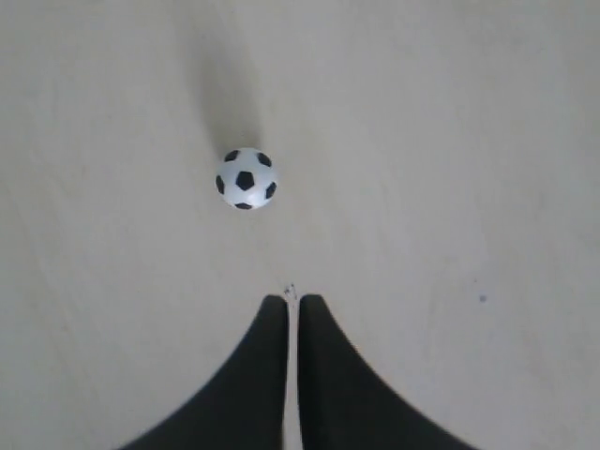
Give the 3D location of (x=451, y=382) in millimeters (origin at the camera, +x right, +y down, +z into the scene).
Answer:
(100, 115, 304)

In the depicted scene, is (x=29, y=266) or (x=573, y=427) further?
(x=573, y=427)

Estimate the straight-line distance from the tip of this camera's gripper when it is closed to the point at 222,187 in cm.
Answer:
14.4

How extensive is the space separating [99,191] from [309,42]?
0.503 ft

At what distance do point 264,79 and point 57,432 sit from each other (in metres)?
0.246

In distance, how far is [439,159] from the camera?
29.4cm

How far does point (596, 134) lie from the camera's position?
30.5 cm

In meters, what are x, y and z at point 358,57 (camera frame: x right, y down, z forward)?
(0.037, -0.091, 0.284)

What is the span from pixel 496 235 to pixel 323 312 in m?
0.232

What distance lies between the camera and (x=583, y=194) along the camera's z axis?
1.005 feet

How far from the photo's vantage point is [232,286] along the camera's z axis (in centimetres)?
28.4

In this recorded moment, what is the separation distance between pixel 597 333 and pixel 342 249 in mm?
184

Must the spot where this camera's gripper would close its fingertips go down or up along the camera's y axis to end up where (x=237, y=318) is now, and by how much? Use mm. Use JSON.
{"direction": "down", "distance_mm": 38}

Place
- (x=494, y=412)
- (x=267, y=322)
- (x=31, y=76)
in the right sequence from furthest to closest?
1. (x=494, y=412)
2. (x=31, y=76)
3. (x=267, y=322)

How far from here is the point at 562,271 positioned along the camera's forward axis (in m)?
0.307

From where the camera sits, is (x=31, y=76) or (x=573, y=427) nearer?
(x=31, y=76)

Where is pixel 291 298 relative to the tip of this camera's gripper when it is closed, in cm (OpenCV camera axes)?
(-0.4, 2.6, 16.9)

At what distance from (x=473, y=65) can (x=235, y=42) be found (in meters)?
0.149

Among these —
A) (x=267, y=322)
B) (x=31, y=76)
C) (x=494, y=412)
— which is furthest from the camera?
(x=494, y=412)

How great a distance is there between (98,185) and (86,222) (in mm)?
23

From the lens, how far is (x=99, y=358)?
0.279 meters

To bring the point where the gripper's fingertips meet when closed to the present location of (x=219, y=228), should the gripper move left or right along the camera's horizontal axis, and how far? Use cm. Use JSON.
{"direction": "left", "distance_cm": 4.7}

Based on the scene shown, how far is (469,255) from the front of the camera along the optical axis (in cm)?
30.0

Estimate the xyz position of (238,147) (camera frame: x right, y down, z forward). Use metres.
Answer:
(-0.036, -0.035, 0.279)

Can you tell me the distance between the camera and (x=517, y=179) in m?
0.300

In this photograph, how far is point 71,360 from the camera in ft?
0.911
